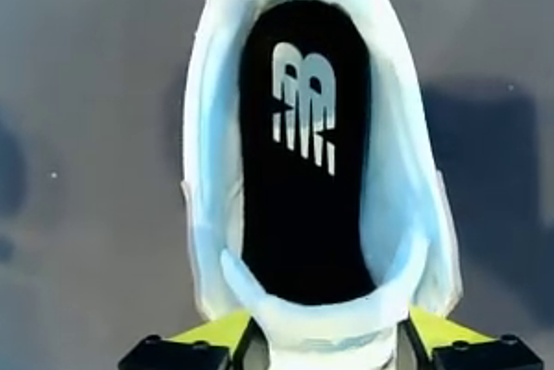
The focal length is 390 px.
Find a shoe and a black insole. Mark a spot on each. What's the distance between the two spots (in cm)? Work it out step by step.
Shoe: at (322, 232), depth ≈ 17.9 cm
Black insole: at (305, 56), depth ≈ 16.8 cm
Offset in the image plane ≈ 7.9 cm
Depth offset = 17.9 − 16.8 = 1.1 cm
Total distance = √(offset in the image plane² + depth offset²) = √(7.9² + 1.1²) = 8.0 cm
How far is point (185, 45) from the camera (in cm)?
21.2
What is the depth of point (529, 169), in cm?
22.0
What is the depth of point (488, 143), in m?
0.22
